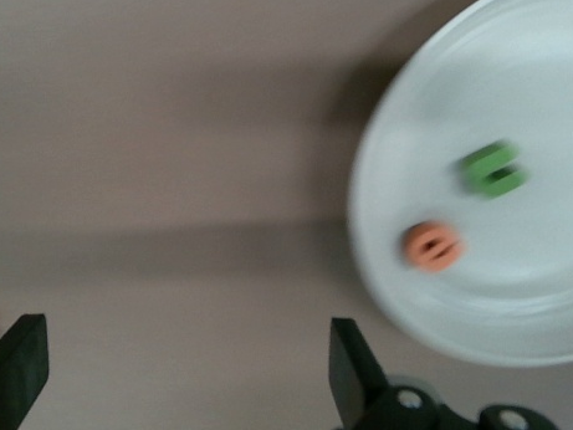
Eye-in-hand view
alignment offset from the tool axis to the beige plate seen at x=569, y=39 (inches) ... right 6.5; up 4.1
